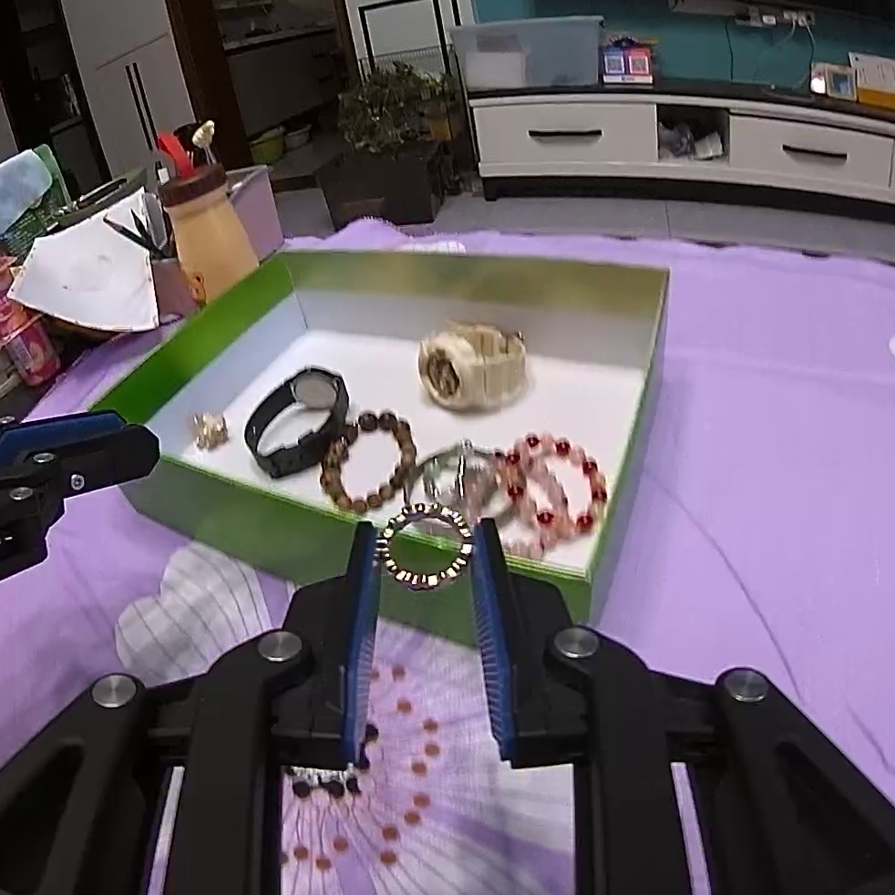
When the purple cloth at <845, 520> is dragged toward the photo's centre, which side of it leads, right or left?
Left
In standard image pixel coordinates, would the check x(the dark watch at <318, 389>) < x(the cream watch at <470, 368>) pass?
Yes
